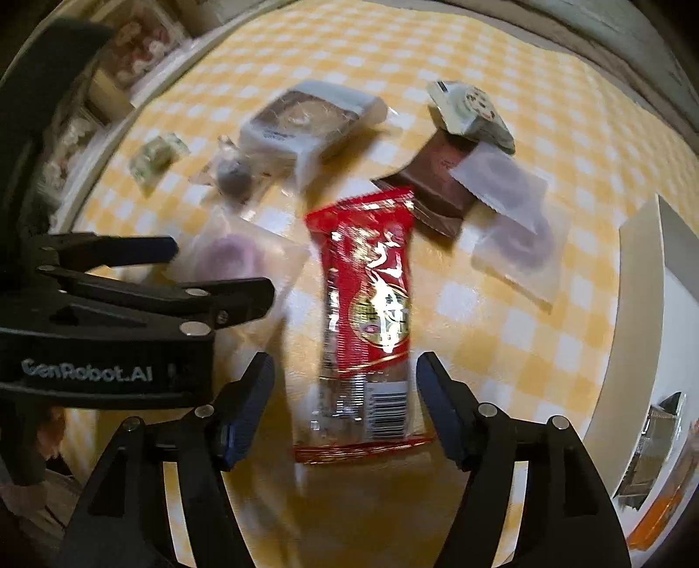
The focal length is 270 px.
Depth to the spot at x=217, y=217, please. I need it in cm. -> Its depth is about 16.5cm.
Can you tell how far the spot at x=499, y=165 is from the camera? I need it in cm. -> 14.2cm, roughly.
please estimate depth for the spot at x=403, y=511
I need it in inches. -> Its depth is about 4.3in.
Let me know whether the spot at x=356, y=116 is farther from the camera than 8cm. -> yes
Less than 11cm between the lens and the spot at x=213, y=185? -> no
